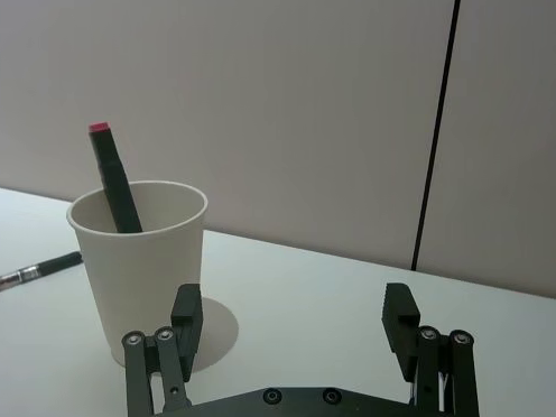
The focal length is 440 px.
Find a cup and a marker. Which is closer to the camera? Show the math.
Cup: pixel (137, 271), depth ≈ 25.7 cm
Marker: pixel (114, 182), depth ≈ 30.0 cm
Depths: 25.7 < 30.0
Closer to the camera: cup
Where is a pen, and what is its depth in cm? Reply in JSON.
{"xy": [45, 268], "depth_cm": 40.2}
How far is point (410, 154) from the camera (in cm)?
39.5
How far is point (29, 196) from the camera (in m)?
0.58
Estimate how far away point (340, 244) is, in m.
0.46
